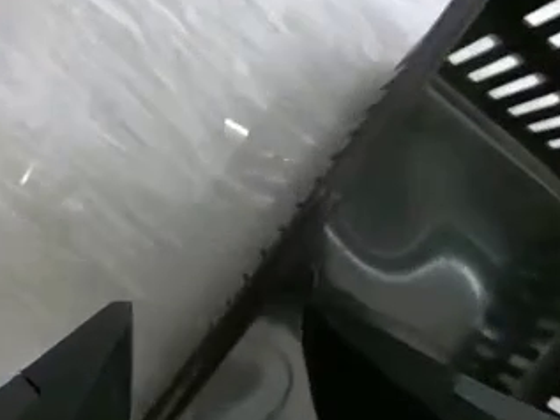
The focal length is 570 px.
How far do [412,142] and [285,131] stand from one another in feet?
0.106

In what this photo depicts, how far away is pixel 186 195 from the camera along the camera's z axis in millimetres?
155

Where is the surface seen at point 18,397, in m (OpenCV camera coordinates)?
(-0.031, 0.022, 0.065)

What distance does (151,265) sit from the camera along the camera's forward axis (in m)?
0.154

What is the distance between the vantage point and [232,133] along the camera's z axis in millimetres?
157

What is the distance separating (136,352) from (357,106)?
88 millimetres

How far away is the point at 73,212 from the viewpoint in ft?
0.493

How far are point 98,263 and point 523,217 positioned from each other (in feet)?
0.368

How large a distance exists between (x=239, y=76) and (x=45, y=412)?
0.112 meters

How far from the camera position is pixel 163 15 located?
0.502 feet

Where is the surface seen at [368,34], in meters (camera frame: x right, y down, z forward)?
(0.022, -0.046, 0.161)

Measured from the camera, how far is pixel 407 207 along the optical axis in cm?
15.8

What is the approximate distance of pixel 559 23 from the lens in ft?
0.404

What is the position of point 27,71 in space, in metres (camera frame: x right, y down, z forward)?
(-0.066, -0.036, 0.147)

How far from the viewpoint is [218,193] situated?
156mm

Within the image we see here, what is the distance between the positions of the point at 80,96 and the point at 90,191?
0.082 feet

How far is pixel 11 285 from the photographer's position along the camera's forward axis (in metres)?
0.148

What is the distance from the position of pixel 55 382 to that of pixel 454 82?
0.124 metres
